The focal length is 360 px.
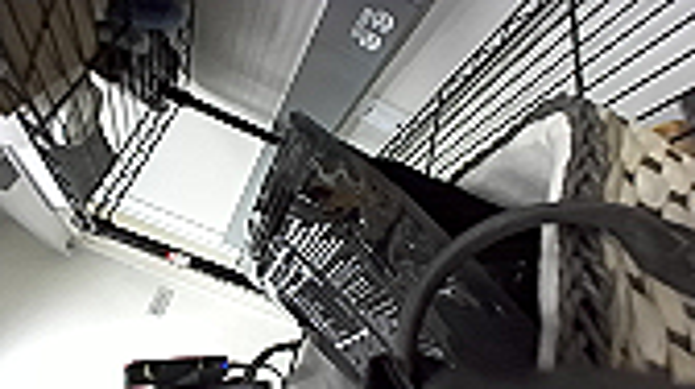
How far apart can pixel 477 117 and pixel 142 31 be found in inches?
22.25

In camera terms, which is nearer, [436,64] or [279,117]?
[436,64]

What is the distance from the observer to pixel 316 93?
26.96 inches

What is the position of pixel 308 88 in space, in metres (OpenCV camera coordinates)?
(-0.056, -0.206, 0.683)

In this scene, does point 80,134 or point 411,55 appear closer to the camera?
point 80,134

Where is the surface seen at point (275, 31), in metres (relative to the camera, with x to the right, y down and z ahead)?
(-0.110, -0.293, 0.633)

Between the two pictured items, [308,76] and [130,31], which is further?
[308,76]

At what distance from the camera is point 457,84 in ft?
2.068

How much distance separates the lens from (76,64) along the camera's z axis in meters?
0.398

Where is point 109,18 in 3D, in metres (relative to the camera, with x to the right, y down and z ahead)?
(-0.274, -0.215, 0.430)

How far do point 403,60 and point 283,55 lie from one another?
224mm

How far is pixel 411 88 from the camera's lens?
0.655 metres

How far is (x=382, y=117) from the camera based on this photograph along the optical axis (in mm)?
742

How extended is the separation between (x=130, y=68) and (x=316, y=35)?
281 mm

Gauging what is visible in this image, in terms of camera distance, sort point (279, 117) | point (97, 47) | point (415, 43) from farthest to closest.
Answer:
point (279, 117) > point (415, 43) > point (97, 47)

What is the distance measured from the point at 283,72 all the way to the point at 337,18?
19.9 cm

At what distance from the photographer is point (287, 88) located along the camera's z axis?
73.3cm

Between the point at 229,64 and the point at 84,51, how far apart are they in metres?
0.345

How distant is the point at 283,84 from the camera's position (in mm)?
727

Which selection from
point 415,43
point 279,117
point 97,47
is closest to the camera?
point 97,47

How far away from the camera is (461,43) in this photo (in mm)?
553

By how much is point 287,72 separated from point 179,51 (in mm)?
201

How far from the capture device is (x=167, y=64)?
2.112 ft
